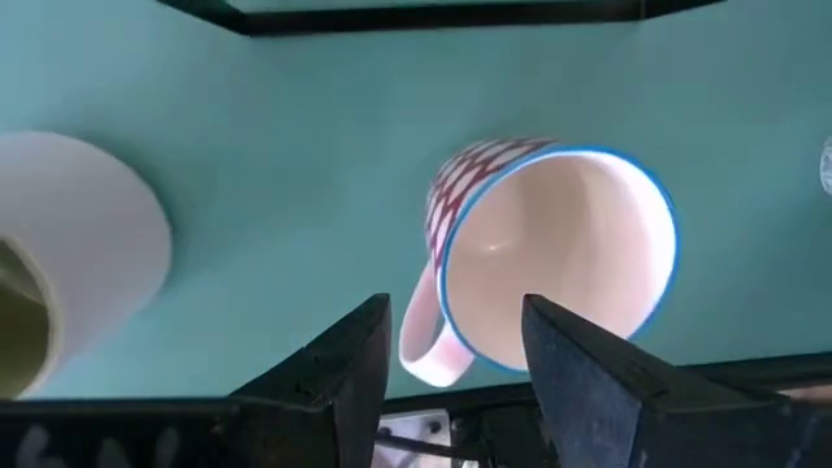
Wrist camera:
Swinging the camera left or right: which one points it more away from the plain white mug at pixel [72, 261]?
Right
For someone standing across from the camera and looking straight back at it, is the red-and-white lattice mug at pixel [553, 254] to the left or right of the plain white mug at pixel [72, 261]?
Left
